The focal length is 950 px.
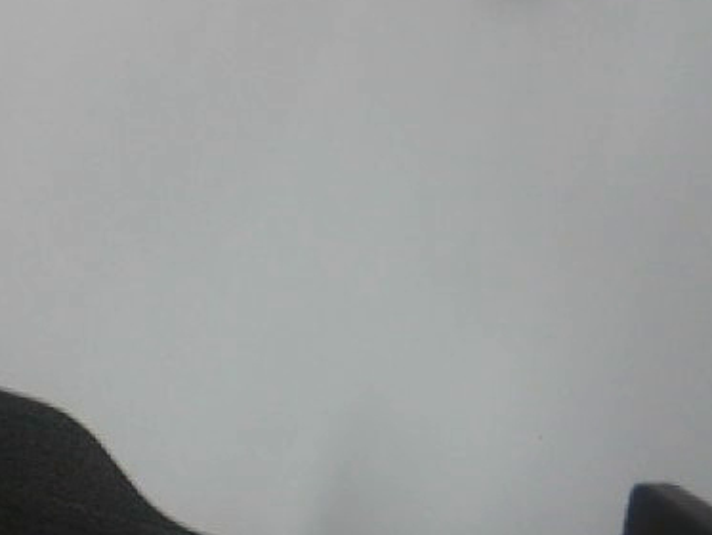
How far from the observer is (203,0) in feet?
1.142

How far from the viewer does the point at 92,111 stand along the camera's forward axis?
33.6 centimetres

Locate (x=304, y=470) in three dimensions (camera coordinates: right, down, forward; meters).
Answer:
(-0.017, 0.066, 0.306)

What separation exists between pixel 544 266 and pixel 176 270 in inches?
4.88

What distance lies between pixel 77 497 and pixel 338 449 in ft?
2.582

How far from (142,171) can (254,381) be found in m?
0.084

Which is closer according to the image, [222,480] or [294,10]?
[222,480]

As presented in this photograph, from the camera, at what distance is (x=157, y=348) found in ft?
1.032

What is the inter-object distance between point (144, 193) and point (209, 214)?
0.024 metres

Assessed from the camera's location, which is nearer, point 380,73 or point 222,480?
point 222,480

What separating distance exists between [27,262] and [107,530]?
2.483ft

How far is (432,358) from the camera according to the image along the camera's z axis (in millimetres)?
317

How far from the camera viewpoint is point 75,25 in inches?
13.54

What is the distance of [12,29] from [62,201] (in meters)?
0.069

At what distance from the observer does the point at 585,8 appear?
13.87 inches

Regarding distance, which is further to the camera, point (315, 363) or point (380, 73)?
point (380, 73)

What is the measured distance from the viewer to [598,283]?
326mm

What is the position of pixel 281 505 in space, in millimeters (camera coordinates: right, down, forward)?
(-24, 76, 303)

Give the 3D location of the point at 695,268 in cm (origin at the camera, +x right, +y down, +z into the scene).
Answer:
(11.1, 0.1, 32.9)

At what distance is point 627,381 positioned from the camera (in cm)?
31.8

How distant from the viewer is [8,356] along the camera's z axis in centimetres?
31.2
